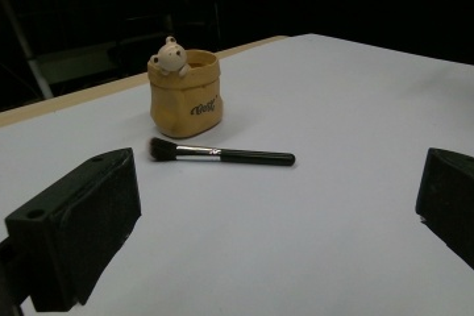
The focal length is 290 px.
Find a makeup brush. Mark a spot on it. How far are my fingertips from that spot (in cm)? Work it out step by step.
Where the fingertips would meet: pixel (283, 163), depth ≈ 11.2 cm
Makeup brush: pixel (166, 152), depth ≈ 28.8 cm
Ahead = object depth - fingertip depth = 28.8 - 11.2 = 17.6 cm
Right of the fingertips ≈ -10.2 cm
Down from the fingertips ≈ -0.8 cm
Distance = √(ahead² + right² + down²) = √(17.6² + (-10.2)² + (-0.8)²) = 20.4 cm
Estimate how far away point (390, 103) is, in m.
0.407
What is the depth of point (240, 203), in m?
0.245
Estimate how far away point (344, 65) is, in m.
0.534
